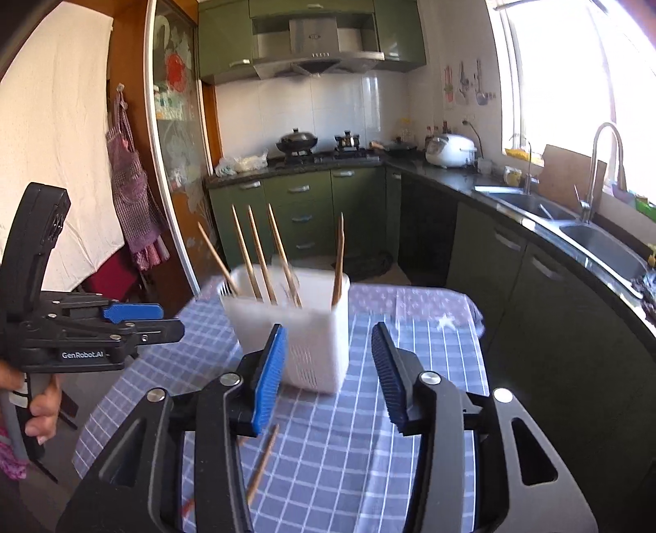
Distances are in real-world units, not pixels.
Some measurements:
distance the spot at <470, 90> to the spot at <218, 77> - 1.82 m.
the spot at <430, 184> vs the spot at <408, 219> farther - The spot at <408, 219>.
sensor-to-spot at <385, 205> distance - 1.81 m.
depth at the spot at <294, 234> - 1.85 m.
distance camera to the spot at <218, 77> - 1.38 m.
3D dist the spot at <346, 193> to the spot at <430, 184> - 0.76 m.
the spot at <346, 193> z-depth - 1.73 m.
